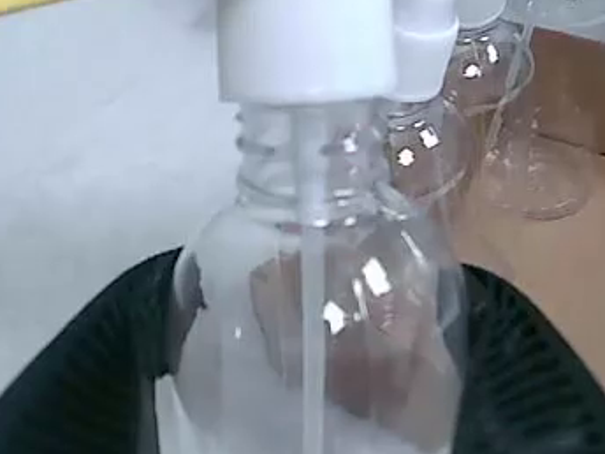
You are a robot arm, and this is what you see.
- Camera distance of the spot at (67, 356)? I need it in metres. Use a full sentence.
- From the lens, the spot at (67, 356) is about 0.105 meters away.
- How much larger is the depth of the spot at (577, 219) than that of the spot at (132, 453)? I need it in metres. Use a full sentence.
- The extra depth of the spot at (577, 219) over the spot at (132, 453) is 0.215 meters.
- please estimate depth for the spot at (473, 291)
I need it in metres. Use a full sentence.
- The distance from the camera to the spot at (473, 291) is 0.121 meters.
- Quick one: depth of the spot at (74, 380)? I need it in metres. Use a full sentence.
- Relative to the camera, the spot at (74, 380) sits at a depth of 0.101 meters.
